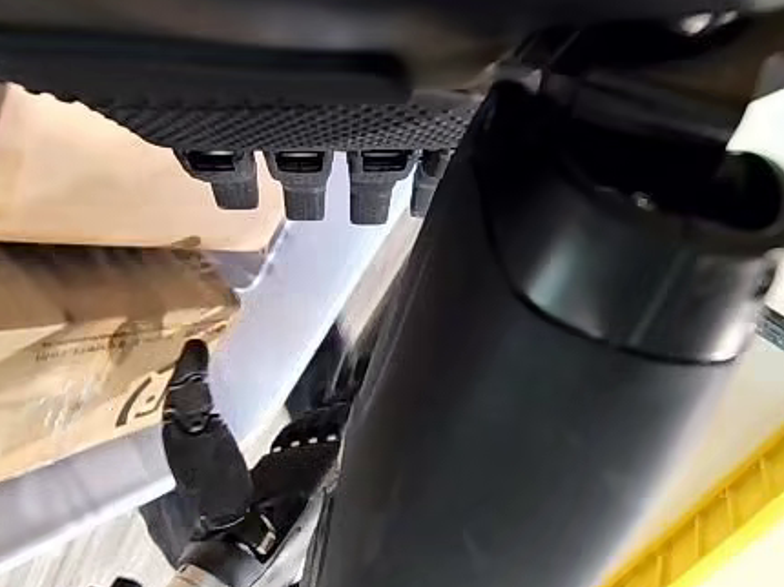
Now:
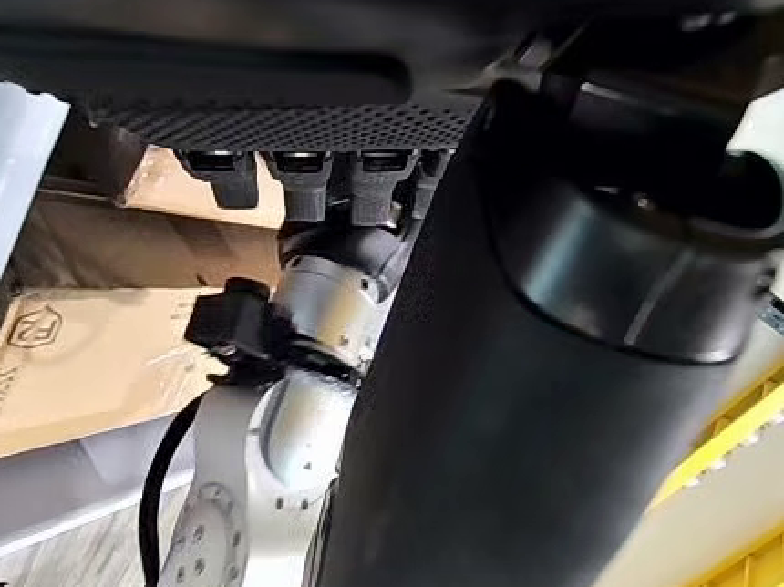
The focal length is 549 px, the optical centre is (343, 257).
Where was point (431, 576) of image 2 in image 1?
on the gripper
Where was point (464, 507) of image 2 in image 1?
on the gripper
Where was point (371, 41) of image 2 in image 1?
on the gripper
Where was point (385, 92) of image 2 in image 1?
on the gripper
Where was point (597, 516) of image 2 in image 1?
on the gripper
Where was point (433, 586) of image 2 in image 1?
on the gripper
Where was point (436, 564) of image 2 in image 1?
on the gripper
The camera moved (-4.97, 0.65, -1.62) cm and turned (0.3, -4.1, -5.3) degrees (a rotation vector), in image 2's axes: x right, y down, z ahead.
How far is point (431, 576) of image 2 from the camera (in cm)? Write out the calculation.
Match in image 1: it moves with the camera, so can't triangulate
Estimated depth ≈ 7.1 cm
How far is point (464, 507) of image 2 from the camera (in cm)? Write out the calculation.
Match in image 1: it moves with the camera, so can't triangulate
Estimated depth ≈ 6.5 cm
